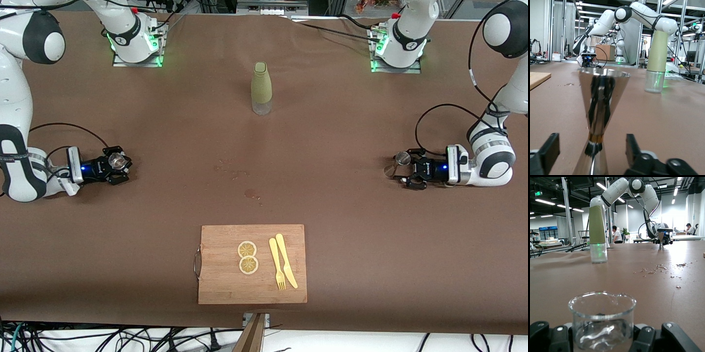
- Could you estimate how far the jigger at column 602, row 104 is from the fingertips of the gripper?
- 2.3 in.
